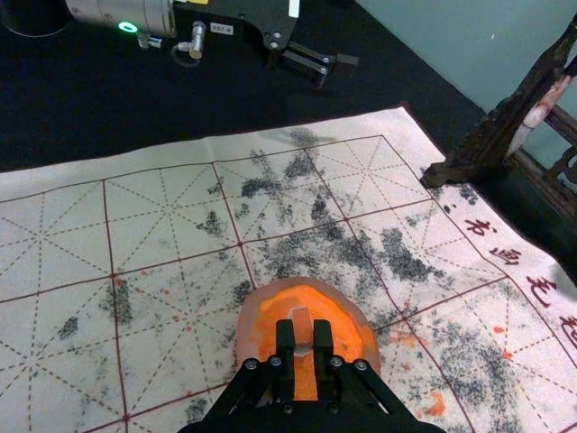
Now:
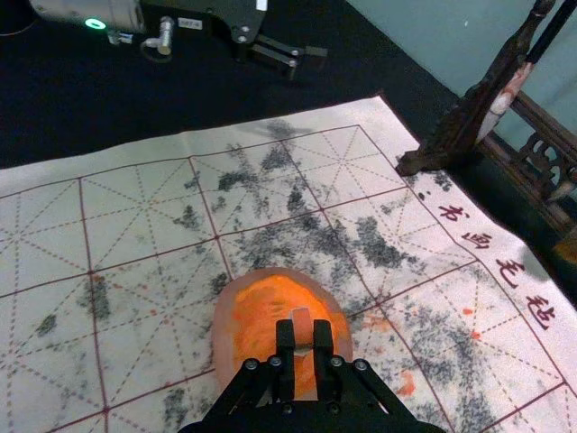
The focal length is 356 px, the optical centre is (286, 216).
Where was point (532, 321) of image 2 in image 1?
[566, 342]
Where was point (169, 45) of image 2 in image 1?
[200, 49]
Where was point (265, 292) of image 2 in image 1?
[289, 302]
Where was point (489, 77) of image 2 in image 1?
[522, 90]
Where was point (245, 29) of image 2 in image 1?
[277, 35]
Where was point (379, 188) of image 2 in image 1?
[403, 199]
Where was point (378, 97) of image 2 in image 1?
[402, 108]
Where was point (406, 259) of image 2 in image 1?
[432, 273]
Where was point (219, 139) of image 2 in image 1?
[242, 145]
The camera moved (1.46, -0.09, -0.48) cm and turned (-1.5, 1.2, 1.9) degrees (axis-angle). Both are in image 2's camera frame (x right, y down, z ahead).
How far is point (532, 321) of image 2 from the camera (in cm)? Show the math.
In image 1: (566, 342)
Lens distortion: small
Without the rotation = (566, 342) rotated by (1.5, -1.2, -1.9) degrees = (556, 321)
Shift in x = 556 − 532 = 24 px
Pixels from centre = 556 − 286 = 270 px
Depth = (focal length × move right − pixels from centre × move ahead) / shift = (356 × 1.46 − 270 × (-0.48)) / 24 = (519.76 − (-129.6)) / 24 = 649.36 / 24 = 27.1 cm
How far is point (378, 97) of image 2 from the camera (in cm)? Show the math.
In image 1: (402, 108)
Lens distortion: small
Without the rotation = (402, 108) rotated by (1.5, -1.2, -1.9) degrees = (391, 95)
Shift in x = 391 − 378 = 13 px
Pixels from centre = 391 − 286 = 105 px
Depth = (focal length × move right − pixels from centre × move ahead) / shift = (356 × 1.46 − 105 × (-0.48)) / 13 = (519.76 − (-50.4)) / 13 = 570.16 / 13 = 43.9 cm
